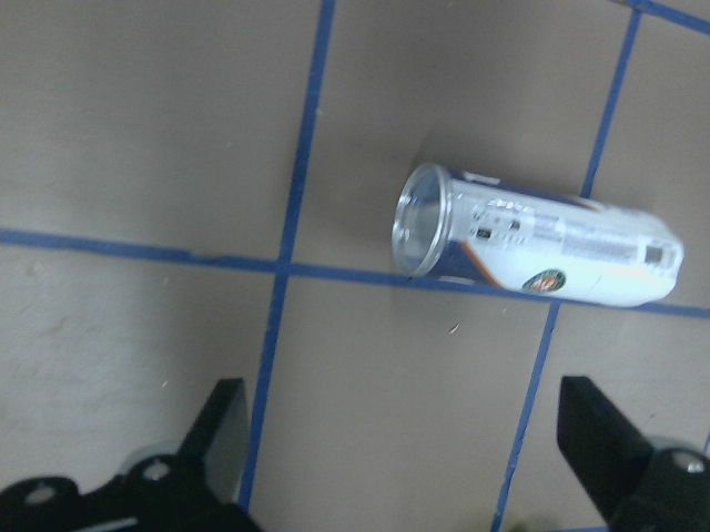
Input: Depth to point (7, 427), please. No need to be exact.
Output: 14in.
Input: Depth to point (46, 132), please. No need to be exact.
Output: 13in.
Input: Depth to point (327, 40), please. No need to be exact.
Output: 14in.
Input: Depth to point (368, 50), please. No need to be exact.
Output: 14in.
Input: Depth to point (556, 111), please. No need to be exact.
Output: 16in.
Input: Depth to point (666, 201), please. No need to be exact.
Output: 18in.
